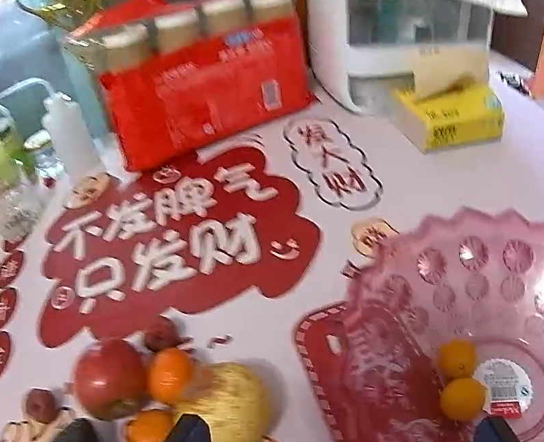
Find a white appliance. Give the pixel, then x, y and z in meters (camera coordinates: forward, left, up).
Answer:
(401,20), at (0.511, -0.161, 0.284)

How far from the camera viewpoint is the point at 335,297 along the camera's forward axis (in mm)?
367

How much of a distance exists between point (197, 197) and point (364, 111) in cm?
27.2

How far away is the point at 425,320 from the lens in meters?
0.312

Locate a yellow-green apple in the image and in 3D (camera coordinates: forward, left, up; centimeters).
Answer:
(231, 406), at (24.8, 2.9, -11.7)

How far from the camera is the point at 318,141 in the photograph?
55.9cm

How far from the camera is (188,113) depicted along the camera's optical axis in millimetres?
538

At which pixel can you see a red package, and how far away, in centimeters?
(210, 82), 52.9 centimeters

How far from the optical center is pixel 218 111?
55.8cm

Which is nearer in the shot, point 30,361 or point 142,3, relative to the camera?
point 30,361

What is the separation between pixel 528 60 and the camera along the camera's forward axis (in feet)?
7.939

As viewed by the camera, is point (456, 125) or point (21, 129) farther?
point (21, 129)

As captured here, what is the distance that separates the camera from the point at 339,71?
0.555 m

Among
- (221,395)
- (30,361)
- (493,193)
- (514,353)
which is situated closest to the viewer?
(221,395)

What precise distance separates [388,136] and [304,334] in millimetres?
324

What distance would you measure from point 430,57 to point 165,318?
43.6 centimetres

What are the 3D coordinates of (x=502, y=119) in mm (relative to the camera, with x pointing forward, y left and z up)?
(504, -305, 155)

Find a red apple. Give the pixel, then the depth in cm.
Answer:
[108,379], 27.9 cm

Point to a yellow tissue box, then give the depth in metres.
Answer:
(452, 116), 0.490 metres

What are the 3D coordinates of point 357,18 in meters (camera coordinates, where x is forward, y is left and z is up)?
(0.493, -0.098, 0.268)

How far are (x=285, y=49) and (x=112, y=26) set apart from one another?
234 mm

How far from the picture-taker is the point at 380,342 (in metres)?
0.281
